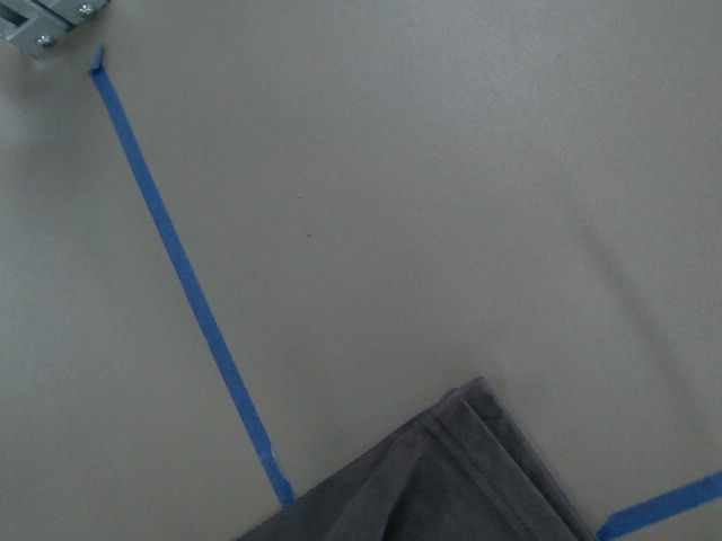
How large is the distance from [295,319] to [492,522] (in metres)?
0.137

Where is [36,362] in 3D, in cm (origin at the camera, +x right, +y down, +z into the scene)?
(-19.8, 5.7, 31.7)

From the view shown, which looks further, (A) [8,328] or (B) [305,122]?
(A) [8,328]

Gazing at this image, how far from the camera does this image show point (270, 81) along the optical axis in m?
0.290

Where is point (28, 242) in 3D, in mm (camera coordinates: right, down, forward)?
(-208, -16, 324)

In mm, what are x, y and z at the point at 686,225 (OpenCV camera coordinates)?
(146, -19, 234)

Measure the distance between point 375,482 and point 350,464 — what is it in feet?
0.049

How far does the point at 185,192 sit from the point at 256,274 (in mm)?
66

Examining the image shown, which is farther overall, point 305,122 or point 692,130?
point 305,122

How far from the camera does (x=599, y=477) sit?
0.233 m

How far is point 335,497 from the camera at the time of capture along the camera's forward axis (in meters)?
0.264

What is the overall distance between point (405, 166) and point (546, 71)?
0.267 ft

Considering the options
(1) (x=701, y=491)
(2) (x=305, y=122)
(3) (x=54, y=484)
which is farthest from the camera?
(3) (x=54, y=484)

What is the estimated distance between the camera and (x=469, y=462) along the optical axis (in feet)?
0.816

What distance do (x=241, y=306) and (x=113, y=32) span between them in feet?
0.619

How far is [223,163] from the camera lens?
0.964 ft

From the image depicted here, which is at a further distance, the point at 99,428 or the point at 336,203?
the point at 99,428

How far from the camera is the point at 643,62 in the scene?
0.243m

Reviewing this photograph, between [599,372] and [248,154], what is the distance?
210mm

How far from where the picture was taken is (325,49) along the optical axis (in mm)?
283

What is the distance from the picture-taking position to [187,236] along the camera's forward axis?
0.297 metres

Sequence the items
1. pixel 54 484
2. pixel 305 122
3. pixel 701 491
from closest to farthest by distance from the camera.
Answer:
pixel 701 491 < pixel 305 122 < pixel 54 484

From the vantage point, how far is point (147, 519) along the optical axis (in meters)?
0.290
